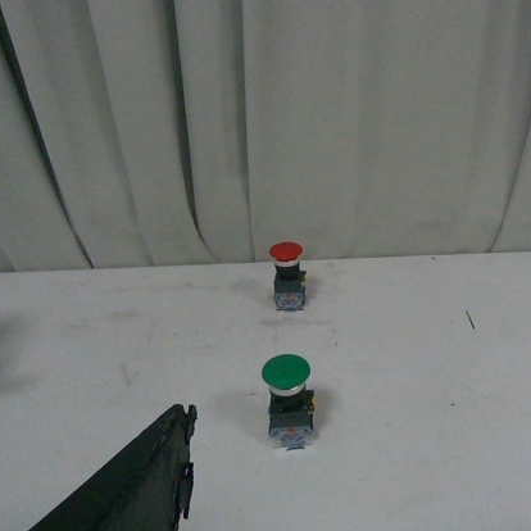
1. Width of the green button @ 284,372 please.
37 mm
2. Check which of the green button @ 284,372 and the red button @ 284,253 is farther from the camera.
The red button
